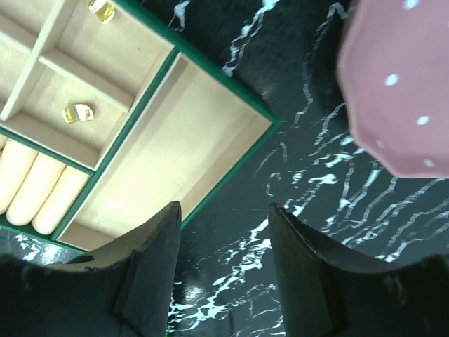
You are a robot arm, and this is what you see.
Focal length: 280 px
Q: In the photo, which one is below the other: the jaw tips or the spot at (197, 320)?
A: the spot at (197, 320)
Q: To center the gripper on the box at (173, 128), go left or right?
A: left
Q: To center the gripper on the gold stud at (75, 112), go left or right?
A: left
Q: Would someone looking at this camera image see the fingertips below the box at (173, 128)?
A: yes
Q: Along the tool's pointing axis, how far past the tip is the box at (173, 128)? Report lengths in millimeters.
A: 49 mm
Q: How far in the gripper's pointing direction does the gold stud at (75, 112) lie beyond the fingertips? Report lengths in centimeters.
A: 4.1 cm
